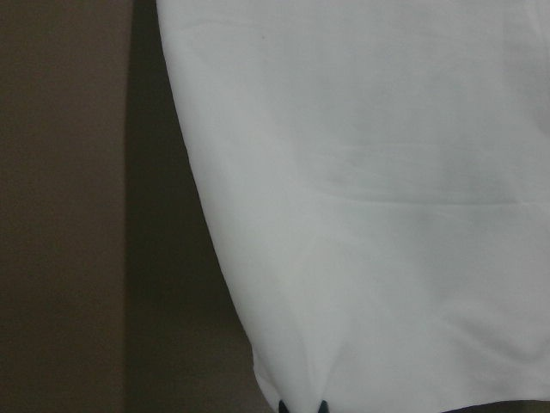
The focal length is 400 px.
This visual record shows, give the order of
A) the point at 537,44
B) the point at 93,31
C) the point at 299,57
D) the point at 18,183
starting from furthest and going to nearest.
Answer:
the point at 537,44
the point at 299,57
the point at 93,31
the point at 18,183

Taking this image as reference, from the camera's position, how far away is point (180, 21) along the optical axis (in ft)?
0.759

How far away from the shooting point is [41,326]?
0.618 feet

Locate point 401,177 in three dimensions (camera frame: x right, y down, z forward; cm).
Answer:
(8.5, -2.1, 26.9)

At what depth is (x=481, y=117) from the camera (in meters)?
0.295

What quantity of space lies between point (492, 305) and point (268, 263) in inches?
6.52

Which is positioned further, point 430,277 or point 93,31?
point 430,277

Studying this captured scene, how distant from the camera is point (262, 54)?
24.5cm

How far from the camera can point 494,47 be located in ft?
1.017

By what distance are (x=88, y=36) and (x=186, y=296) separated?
0.150m

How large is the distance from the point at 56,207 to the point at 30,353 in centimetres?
6.9

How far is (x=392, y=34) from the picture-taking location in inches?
11.05

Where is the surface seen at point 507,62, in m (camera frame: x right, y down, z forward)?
(0.181, -0.114, 0.311)

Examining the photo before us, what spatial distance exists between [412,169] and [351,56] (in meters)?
0.086

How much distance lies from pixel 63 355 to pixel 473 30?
13.66 inches

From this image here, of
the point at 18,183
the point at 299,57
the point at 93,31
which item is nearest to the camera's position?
the point at 18,183

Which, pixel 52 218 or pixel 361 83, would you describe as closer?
pixel 52 218

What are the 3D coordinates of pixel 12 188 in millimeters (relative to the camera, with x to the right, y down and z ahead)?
(-128, -10, 193)

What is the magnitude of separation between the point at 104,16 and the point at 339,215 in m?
0.176

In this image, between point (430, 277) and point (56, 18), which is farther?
point (430, 277)

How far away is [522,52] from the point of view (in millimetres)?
315

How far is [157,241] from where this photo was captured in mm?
212

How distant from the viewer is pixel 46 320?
189 mm
